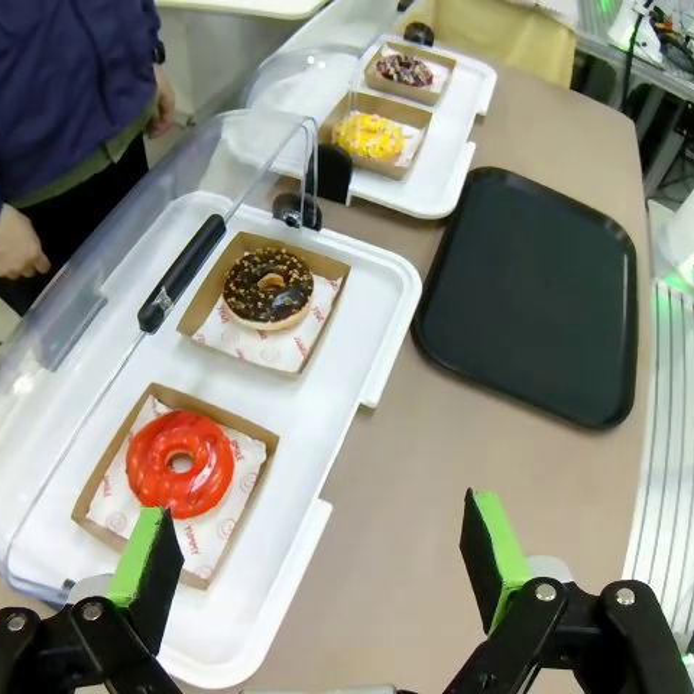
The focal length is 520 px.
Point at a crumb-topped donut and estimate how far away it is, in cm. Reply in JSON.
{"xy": [271, 282], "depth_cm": 54.0}
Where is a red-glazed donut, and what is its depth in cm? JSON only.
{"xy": [190, 492], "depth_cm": 40.8}
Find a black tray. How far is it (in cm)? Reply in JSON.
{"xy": [528, 310], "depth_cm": 54.6}
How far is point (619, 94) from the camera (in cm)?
125.4
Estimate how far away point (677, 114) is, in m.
1.323
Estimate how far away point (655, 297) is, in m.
0.726
